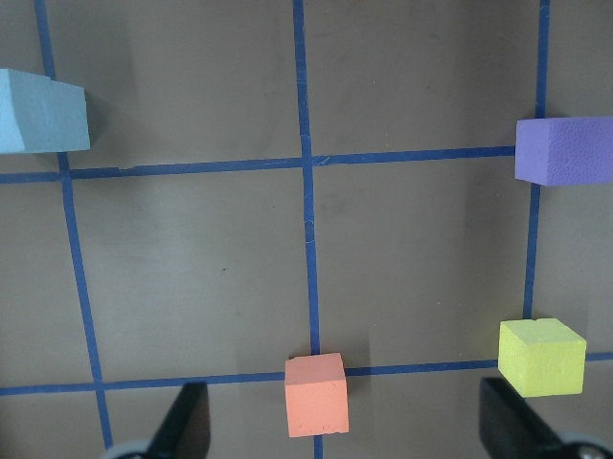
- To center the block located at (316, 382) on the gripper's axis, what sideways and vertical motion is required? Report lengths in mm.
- Left 5 mm, down 122 mm.
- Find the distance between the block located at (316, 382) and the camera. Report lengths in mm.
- 437 mm.
